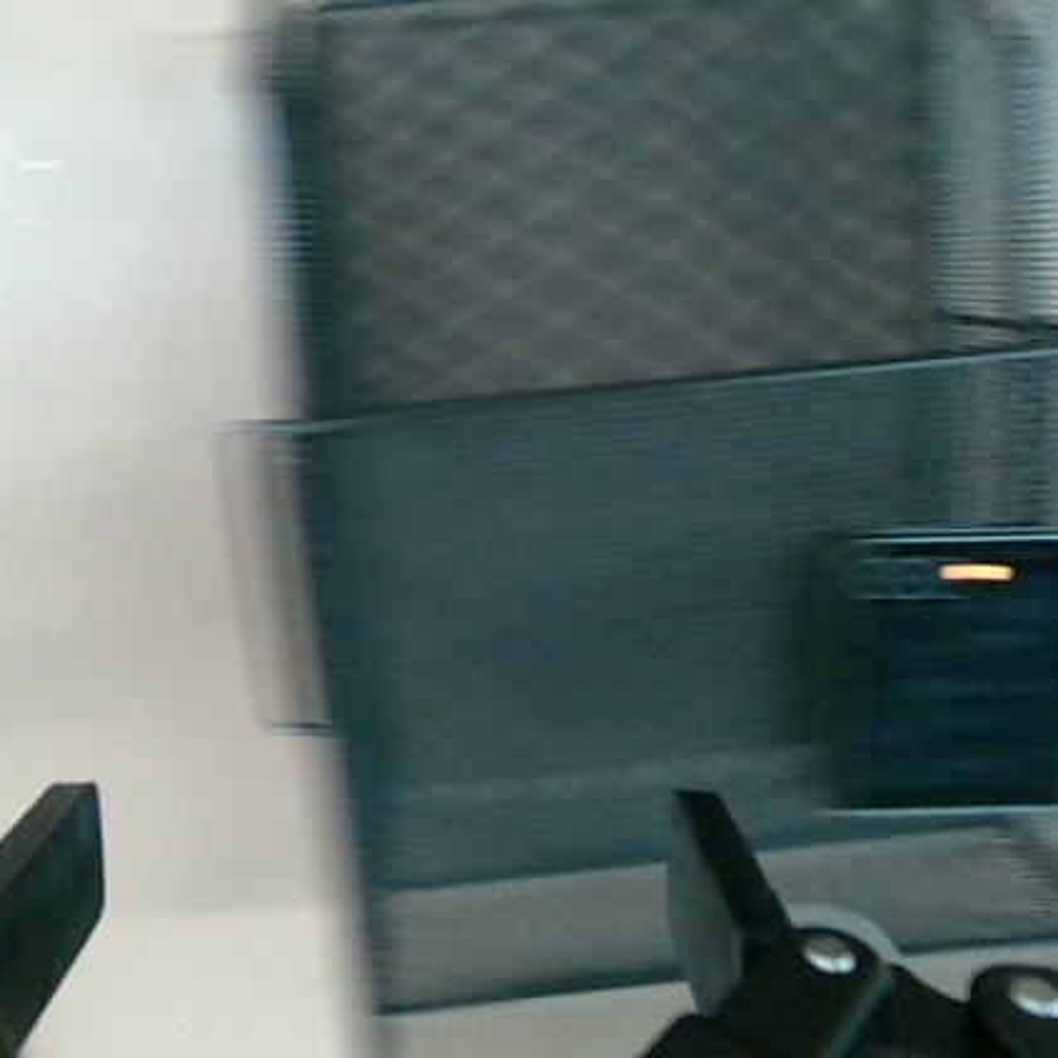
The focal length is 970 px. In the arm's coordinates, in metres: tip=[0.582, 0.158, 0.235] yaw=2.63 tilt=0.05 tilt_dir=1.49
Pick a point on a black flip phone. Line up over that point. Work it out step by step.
Black flip phone: at (951, 667)
Spot straight below the gripper: (413, 515)
Offset right in the image ≈ 0.150 m
Offset up in the image ≈ -0.014 m
Image right, in the arm's axes = (cos(yaw), sin(yaw)) = (cos(2.63), sin(2.63)) = (-0.872, 0.490)
Image up, in the arm's axes = (-sin(yaw), cos(yaw)) = (-0.490, -0.872)
Move = offset right × image right + offset up × image up = 0.150 × (-0.872, 0.490) + (-0.014) × (-0.490, -0.872) = (-0.124, 0.086) m
New position = tip + move = (0.582, 0.158) + (-0.124, 0.086) = (0.458, 0.244) m
Distance to move = √((-0.124)² + 0.086²) = 0.151 m
Lined up before the move (within 0.02 m)? 0.151 ≥ 0.02, so no
